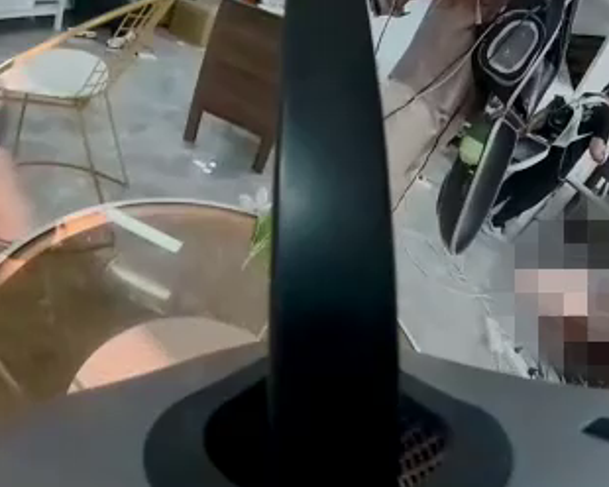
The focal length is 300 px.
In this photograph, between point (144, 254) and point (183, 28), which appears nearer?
point (144, 254)

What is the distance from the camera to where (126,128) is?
1.260 metres

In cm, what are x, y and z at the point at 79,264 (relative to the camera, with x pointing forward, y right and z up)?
(38.1, -32.6, -4.1)

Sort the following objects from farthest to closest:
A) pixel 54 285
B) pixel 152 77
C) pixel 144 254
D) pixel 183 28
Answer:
1. pixel 183 28
2. pixel 152 77
3. pixel 144 254
4. pixel 54 285

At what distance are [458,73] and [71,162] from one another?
4.497 feet

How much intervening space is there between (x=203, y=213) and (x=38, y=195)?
2.617 ft

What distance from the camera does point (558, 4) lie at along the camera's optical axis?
432mm

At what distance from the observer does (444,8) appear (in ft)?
1.903

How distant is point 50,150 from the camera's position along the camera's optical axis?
94.5cm

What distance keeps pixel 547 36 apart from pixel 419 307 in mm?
1132

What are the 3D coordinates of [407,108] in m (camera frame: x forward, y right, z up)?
(0.721, 0.282, 0.359)

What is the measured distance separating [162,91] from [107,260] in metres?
1.762

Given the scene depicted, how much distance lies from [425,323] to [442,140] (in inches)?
31.41

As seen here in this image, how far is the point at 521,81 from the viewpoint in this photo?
548 millimetres

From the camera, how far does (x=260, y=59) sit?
3.610ft

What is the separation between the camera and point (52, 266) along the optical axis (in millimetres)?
346

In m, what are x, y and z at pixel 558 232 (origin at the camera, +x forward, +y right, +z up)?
(2.566, 2.672, 0.006)

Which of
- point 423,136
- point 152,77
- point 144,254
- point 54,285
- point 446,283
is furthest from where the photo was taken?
point 152,77

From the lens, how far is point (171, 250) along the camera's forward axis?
1.575 feet

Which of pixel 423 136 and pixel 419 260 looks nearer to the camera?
pixel 423 136

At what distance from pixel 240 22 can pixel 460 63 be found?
90.9cm

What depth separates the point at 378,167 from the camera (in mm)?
70

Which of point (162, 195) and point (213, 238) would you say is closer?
point (213, 238)
